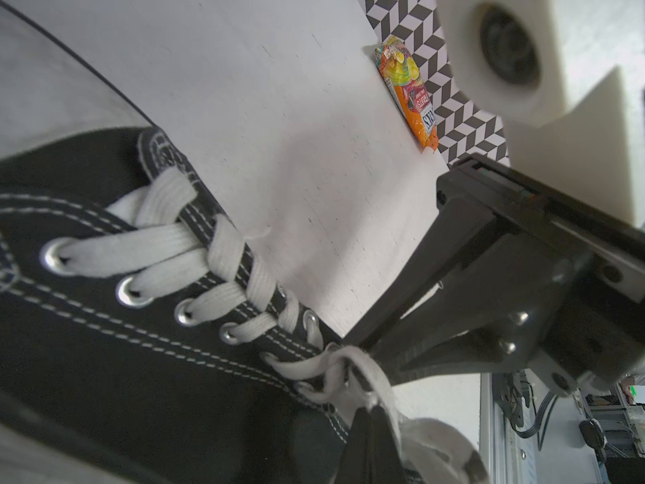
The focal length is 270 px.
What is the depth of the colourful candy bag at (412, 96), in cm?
39.1
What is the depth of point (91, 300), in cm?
7.3
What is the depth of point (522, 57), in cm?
6.2
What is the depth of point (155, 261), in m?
0.081
